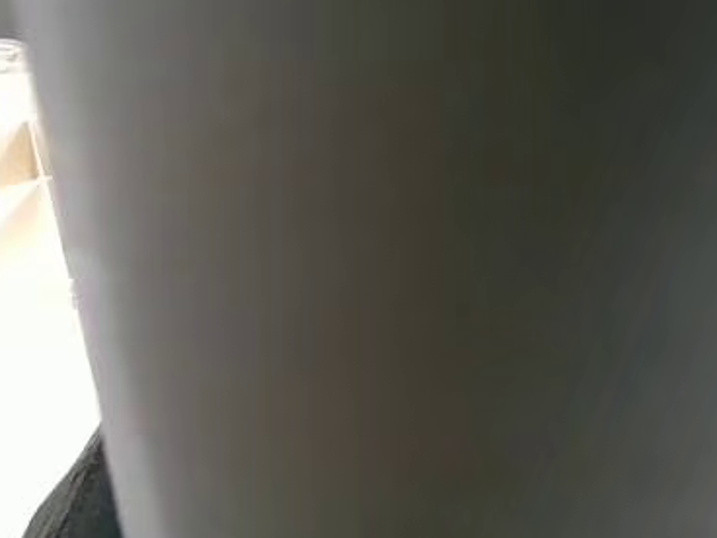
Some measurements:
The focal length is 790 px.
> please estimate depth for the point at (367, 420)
6.1 centimetres from the camera.
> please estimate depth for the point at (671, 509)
6.4 centimetres from the camera.
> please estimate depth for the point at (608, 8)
5.0 centimetres from the camera.
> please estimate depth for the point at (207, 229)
6.0 centimetres from the camera.
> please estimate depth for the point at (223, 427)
6.4 centimetres from the camera.
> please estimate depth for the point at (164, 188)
6.0 centimetres from the camera.
